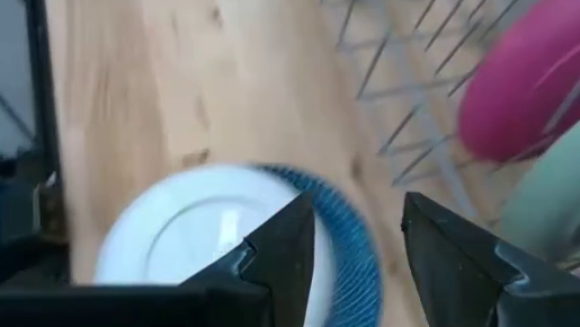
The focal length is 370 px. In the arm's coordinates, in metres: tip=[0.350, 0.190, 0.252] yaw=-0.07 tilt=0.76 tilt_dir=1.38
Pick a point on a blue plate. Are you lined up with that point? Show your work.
Blue plate: at (354, 319)
Going straight down, the gripper lands at: (309, 271)
Error right in the image: about 0.040 m
Error up in the image: about -0.041 m
Image right, in the arm's axes = (cos(yaw), sin(yaw)) = (cos(-0.07), sin(-0.07)) = (0.998, -0.070)
Image up, in the arm's axes = (-sin(yaw), cos(yaw)) = (0.070, 0.998)
Move = error right * image right + error up * image up = 0.040 * (0.998, -0.070) + (-0.041) * (0.070, 0.998) = (0.037, -0.044) m
Target = tip + move = (0.350, 0.190) + (0.037, -0.044) = (0.387, 0.146) m
Distance to move = sqrt(0.037^2 + (-0.044)^2) = 0.057 m
Lined up (within 0.02 m)? 0.057 >= 0.02, so no
